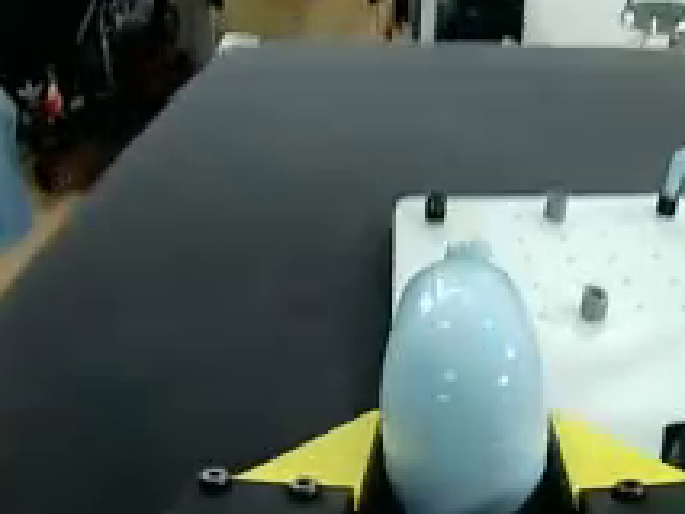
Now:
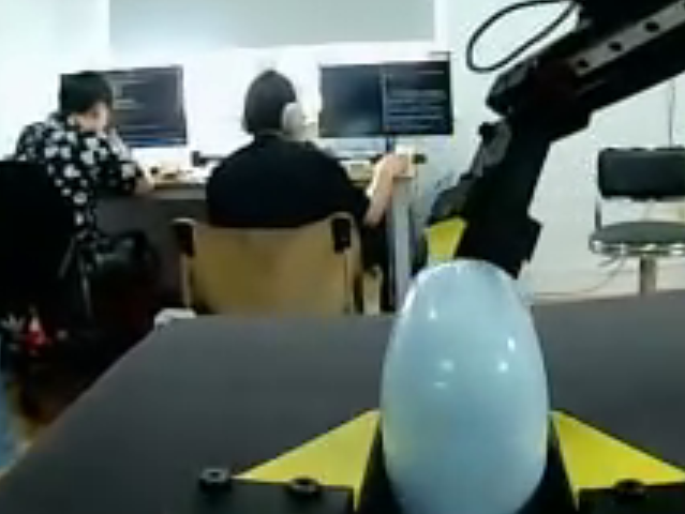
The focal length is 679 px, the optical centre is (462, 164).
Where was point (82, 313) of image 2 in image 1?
[101, 73]
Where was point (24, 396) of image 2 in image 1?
[40, 168]
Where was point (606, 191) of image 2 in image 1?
out of view
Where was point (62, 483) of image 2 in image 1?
[153, 207]
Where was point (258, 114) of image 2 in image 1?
out of view
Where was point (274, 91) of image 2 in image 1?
out of view
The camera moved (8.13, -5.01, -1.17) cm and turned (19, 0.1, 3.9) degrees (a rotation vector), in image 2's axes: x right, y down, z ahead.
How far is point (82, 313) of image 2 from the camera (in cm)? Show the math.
Match in image 1: (101, 73)
Lens distortion: too large to triangulate
Estimated depth: about 186.5 cm
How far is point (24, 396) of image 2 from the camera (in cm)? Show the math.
Match in image 1: (40, 168)
Lens distortion: too large to triangulate
Estimated depth: about 186.0 cm
